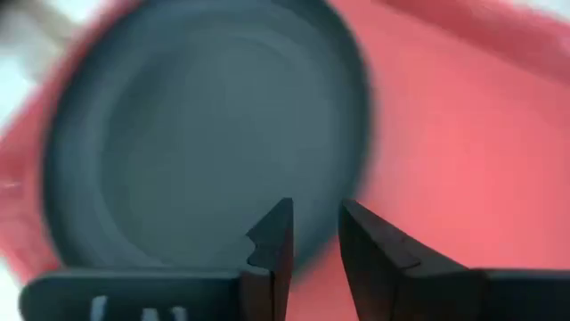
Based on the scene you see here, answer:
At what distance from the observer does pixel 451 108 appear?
181 millimetres

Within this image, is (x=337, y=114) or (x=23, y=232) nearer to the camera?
(x=337, y=114)

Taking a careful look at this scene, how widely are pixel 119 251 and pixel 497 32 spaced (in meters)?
0.292

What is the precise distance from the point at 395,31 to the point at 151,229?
224 millimetres

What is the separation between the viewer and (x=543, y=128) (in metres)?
0.167

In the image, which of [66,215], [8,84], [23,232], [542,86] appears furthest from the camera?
[8,84]

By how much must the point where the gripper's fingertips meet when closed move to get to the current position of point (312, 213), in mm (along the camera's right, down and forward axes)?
(5, 13, 73)

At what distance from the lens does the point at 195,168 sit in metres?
0.211

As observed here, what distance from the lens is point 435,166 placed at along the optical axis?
0.177 meters

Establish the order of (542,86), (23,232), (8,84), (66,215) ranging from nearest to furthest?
1. (542,86)
2. (66,215)
3. (23,232)
4. (8,84)

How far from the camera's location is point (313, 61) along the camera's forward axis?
0.654 feet

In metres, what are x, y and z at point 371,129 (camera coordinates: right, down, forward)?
(0.054, -0.021, 0.184)

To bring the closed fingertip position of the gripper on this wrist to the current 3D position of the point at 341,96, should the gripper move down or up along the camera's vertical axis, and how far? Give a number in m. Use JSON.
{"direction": "up", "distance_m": 0.062}

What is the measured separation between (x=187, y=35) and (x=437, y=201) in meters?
0.216

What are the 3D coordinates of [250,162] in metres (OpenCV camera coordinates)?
(-0.026, 0.000, 0.201)

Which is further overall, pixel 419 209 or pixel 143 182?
pixel 143 182

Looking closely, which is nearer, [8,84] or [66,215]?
[66,215]

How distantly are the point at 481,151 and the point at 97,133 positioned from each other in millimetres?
270

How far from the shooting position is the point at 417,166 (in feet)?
0.590

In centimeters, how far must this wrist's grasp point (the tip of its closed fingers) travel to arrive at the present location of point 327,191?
7.4

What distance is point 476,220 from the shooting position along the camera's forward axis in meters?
0.167

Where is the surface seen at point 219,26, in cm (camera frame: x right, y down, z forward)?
(-5.3, -10.7, 22.4)

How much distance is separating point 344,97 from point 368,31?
5.7 centimetres

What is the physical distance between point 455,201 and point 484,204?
1.5cm

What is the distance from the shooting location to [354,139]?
182mm

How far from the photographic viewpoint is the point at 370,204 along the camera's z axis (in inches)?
7.20

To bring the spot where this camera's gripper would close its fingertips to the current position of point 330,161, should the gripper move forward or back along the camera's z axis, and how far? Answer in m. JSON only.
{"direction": "forward", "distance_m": 0.076}
